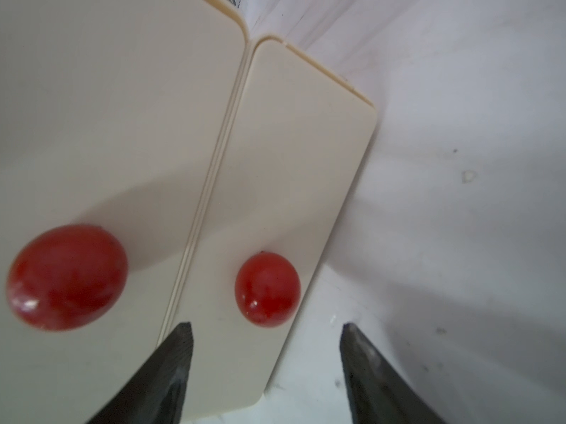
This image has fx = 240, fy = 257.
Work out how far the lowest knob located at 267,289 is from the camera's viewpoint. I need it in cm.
Roughly 10.2 cm from the viewpoint.
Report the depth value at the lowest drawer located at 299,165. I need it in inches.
Around 4.4 in.
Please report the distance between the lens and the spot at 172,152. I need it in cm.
About 8.5 cm from the camera.
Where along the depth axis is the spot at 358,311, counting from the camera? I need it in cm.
Looks like 11.6 cm.
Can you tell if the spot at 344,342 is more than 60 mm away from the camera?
yes
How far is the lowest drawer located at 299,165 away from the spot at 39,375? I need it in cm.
roughly 13.4 cm
